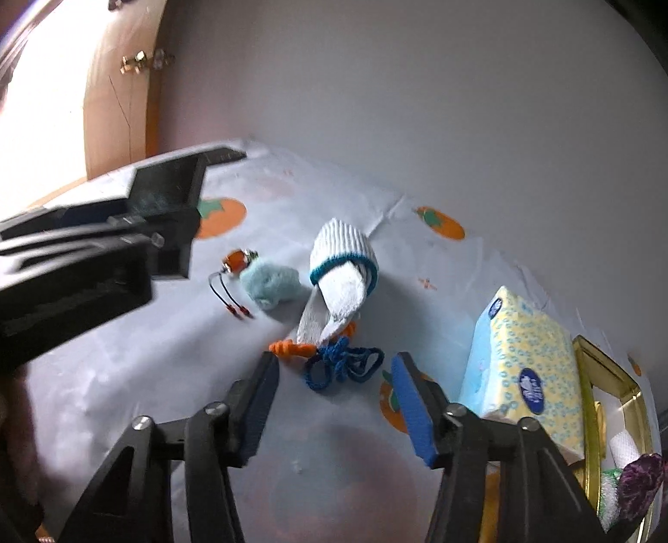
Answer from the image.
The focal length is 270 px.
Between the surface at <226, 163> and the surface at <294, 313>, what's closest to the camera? the surface at <294, 313>
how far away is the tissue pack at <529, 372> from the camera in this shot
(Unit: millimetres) 118 mm
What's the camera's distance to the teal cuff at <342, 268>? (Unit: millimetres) 172 mm
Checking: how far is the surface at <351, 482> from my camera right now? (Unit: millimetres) 103 mm
